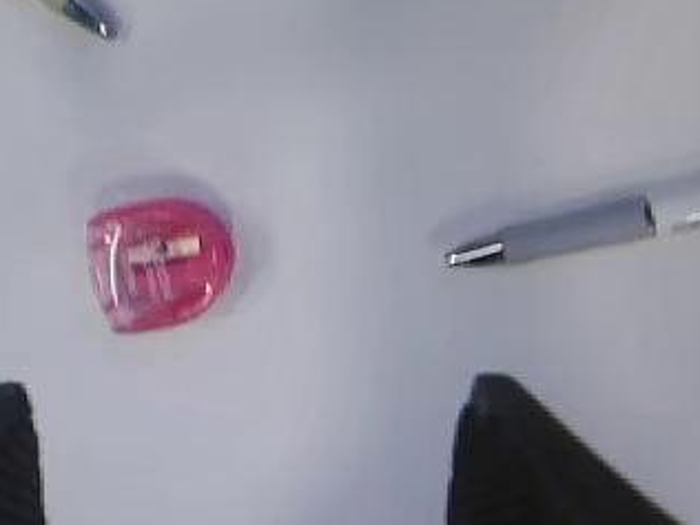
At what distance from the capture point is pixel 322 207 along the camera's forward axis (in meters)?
0.32

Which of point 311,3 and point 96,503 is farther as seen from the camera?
point 96,503

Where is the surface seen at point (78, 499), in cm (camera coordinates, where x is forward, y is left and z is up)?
(33.4, 8.3, -7.2)

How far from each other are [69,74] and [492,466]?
240 mm

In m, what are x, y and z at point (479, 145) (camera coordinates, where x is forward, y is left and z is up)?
(0.309, -0.036, 0.033)

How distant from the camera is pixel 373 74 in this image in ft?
1.01

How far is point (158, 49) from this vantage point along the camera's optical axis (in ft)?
1.02

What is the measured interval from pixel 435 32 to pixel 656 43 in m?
0.06

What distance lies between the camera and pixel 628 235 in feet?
0.99

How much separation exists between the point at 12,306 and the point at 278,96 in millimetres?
104

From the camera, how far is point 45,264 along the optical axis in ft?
1.06

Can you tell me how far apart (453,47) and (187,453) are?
0.469ft

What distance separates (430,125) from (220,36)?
0.07m

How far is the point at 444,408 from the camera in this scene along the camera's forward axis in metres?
0.32

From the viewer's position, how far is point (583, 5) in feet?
0.99

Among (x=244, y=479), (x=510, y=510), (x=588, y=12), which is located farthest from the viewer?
(x=244, y=479)

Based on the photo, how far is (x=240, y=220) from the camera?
1.039ft

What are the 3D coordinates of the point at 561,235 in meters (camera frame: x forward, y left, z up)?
(0.302, -0.057, 0.008)

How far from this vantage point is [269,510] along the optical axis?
33.1cm

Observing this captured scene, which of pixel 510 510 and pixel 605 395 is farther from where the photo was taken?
pixel 605 395

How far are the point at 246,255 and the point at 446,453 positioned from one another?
81 millimetres

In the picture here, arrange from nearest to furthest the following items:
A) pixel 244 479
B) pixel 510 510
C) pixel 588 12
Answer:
pixel 510 510, pixel 588 12, pixel 244 479
